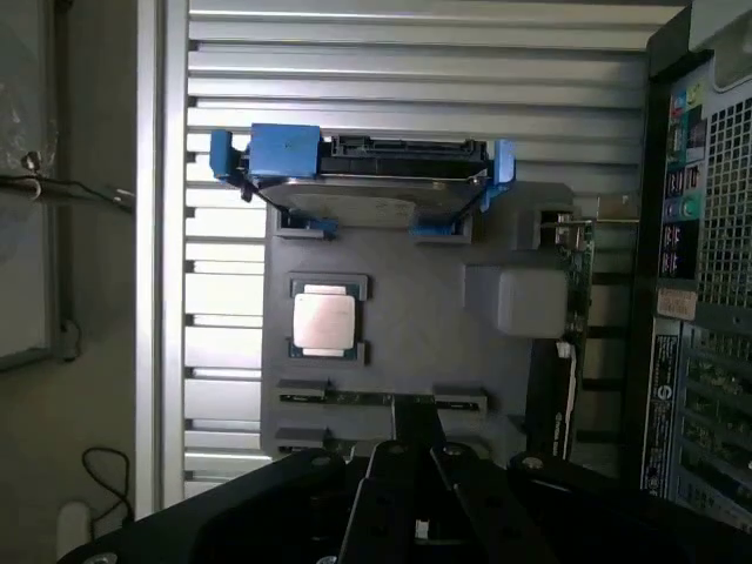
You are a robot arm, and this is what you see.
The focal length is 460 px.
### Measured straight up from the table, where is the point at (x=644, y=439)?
It's 0.019 m up.

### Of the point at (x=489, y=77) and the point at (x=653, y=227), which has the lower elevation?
It's the point at (x=489, y=77).

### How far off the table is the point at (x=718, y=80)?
Its height is 0.066 m.

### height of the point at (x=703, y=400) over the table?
It's 0.049 m up.

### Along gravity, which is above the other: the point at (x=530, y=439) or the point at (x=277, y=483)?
It's the point at (x=277, y=483).

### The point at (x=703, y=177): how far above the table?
It's 0.060 m up.

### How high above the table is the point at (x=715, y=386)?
Its height is 0.057 m.

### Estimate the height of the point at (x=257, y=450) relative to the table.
Its height is 0.000 m.

